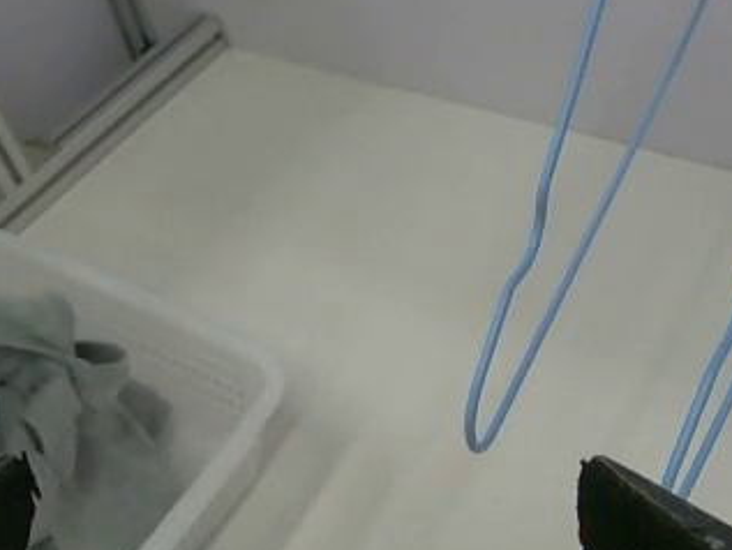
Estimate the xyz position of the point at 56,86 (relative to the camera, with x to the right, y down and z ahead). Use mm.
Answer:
(-358, -217, 1048)

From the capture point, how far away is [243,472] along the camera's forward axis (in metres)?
0.623

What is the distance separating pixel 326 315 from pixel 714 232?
32.3cm

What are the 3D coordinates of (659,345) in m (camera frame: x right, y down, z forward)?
(0.218, 0.053, 0.681)

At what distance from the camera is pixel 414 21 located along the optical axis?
877 mm

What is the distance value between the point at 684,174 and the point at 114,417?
0.520m

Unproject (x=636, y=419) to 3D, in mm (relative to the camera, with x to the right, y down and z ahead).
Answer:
(190, 103, 641)

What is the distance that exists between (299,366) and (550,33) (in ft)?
1.182

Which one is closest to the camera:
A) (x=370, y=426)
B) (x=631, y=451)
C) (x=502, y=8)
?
(x=631, y=451)

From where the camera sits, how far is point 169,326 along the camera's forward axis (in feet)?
2.082

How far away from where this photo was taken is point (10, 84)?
996mm

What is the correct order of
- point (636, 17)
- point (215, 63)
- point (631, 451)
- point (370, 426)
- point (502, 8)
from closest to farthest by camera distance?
point (631, 451), point (370, 426), point (636, 17), point (502, 8), point (215, 63)

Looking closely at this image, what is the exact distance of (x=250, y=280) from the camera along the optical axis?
0.793m

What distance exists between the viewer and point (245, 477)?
626mm

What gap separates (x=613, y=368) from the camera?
674 millimetres

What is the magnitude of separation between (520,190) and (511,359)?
18.9 cm

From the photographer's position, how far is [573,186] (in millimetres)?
814

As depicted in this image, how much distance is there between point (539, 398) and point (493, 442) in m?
0.050

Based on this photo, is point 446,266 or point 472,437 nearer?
point 472,437

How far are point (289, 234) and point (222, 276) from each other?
7.3 cm

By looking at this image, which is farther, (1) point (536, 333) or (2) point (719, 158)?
(2) point (719, 158)

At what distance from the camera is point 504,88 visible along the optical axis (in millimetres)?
877
